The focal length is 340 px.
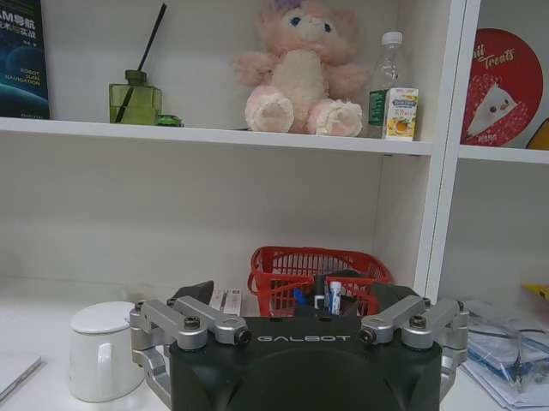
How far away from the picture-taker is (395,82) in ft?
1.72

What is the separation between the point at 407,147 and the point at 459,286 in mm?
428

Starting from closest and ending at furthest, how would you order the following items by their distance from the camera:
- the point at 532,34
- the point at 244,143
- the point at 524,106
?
the point at 244,143, the point at 524,106, the point at 532,34

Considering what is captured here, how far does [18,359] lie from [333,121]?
0.54 m

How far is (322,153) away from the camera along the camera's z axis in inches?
26.97

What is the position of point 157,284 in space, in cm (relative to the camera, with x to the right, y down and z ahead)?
(-25.9, 16.2, 73.9)

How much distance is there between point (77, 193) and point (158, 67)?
12.31 inches

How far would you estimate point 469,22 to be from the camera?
431 millimetres

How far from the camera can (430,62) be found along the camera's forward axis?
1.574 feet

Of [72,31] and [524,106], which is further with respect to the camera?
[72,31]

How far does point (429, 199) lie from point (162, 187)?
0.51 m

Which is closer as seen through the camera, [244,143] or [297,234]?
[244,143]

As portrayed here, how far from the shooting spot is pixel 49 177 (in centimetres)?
70.8

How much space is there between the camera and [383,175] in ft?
2.23

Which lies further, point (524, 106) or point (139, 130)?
point (524, 106)

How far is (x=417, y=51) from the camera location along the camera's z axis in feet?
1.73

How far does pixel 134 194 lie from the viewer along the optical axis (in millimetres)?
708

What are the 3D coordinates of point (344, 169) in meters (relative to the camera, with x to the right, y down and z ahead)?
(0.140, -0.084, 0.692)

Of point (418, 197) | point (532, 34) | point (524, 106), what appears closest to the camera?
point (418, 197)

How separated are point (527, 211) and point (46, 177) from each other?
1.01 meters

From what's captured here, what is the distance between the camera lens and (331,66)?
0.59 meters

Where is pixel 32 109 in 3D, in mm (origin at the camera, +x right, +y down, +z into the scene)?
(-462, -194, 637)

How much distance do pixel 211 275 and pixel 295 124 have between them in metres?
0.38
